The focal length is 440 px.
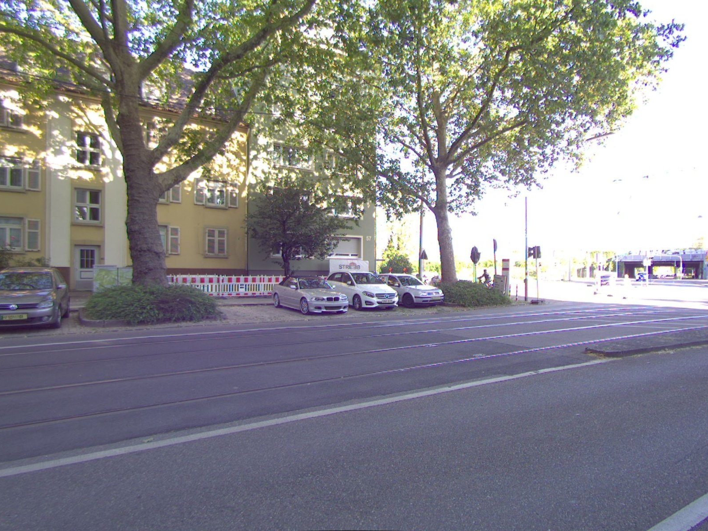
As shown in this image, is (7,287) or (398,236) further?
(398,236)

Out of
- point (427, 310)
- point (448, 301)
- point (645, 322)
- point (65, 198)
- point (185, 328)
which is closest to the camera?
point (185, 328)

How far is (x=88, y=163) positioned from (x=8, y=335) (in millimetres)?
16199

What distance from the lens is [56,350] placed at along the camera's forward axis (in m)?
7.52

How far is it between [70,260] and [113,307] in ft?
43.0

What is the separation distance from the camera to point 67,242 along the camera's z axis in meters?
22.8

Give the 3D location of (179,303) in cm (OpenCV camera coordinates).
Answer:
(-532, 112, 1329)

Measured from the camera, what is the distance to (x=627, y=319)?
12811 mm

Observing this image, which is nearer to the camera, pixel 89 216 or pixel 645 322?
pixel 645 322

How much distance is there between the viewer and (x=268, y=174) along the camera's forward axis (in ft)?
93.4

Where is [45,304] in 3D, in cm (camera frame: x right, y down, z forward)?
(-790, 97, 1118)

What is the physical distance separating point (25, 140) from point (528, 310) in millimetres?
24843

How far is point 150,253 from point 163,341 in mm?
6696

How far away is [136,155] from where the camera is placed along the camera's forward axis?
14045 millimetres

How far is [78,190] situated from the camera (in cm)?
2847

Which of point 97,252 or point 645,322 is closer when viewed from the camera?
point 645,322

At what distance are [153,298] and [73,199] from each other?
13941mm

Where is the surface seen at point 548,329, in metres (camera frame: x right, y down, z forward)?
(4.72, 1.48, 10.52)

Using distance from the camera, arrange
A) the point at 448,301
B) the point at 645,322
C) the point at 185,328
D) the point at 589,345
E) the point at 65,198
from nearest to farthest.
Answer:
the point at 589,345 < the point at 185,328 < the point at 645,322 < the point at 448,301 < the point at 65,198

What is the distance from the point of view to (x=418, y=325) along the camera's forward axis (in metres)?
11.2

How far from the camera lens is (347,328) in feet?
34.6

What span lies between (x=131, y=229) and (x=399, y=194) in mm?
11376

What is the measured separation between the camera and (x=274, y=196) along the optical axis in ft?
82.2
